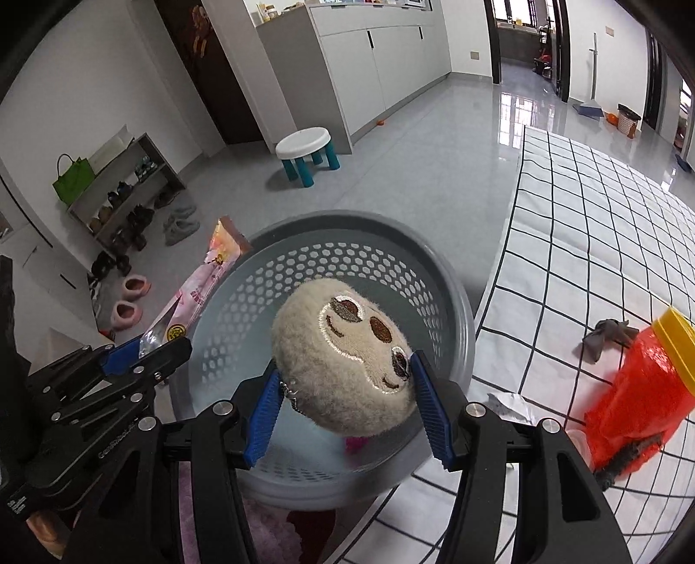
From where the picture was taken, point (343, 206) is about 1.015 m away.
The camera sees point (412, 117) at a depth of 1.398 m.
Point (357, 499) appears at a camera distance of 0.123 m.
Measured from the camera, point (259, 225) is 1.077 m away.
